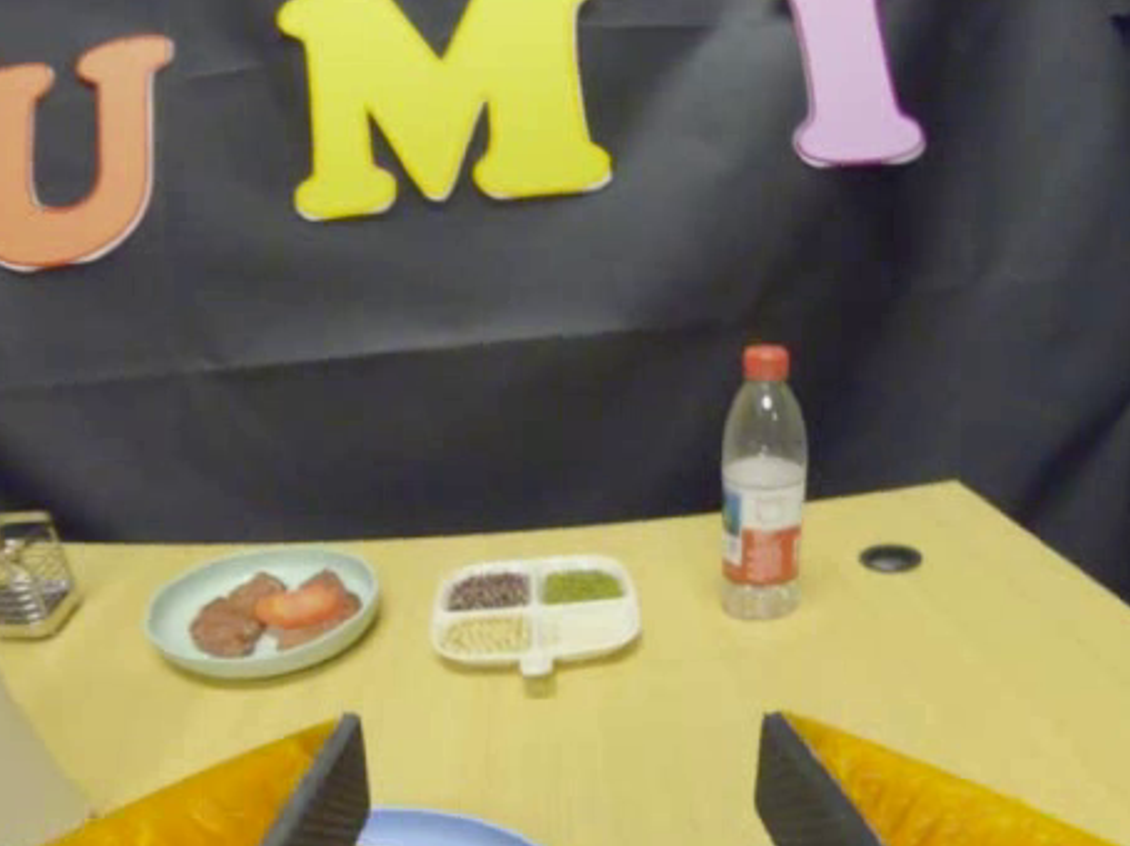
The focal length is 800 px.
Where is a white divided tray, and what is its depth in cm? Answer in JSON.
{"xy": [533, 638], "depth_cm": 55.6}
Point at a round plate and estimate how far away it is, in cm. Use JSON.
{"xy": [292, 563], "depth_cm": 69.3}
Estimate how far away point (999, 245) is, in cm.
91.0
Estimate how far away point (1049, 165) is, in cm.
87.5
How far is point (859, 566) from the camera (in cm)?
63.5
